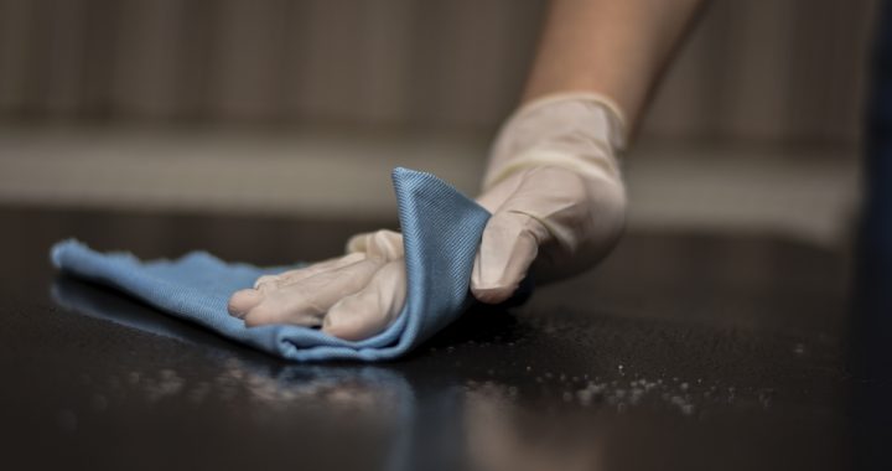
What's the distance from my viewpoint to the white glove at (523, 228)?
A) 32.3 inches B) 68.2 inches
A)

